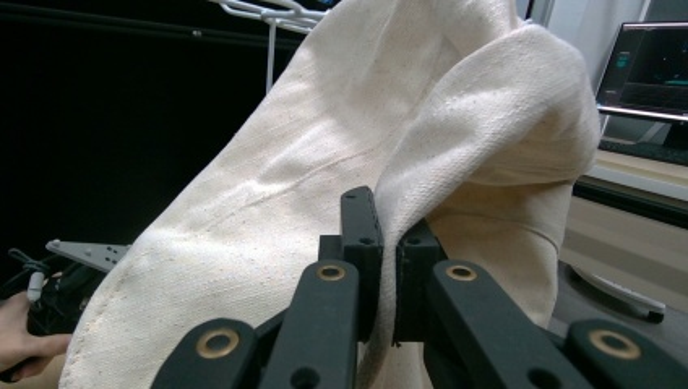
| range to the lit monitor at (654, 68) (inches) | 61 |
| the surface at (124, 146) distance to camera (inches) | 45 |
| the surface at (515, 216) depth (inches) | 6 |
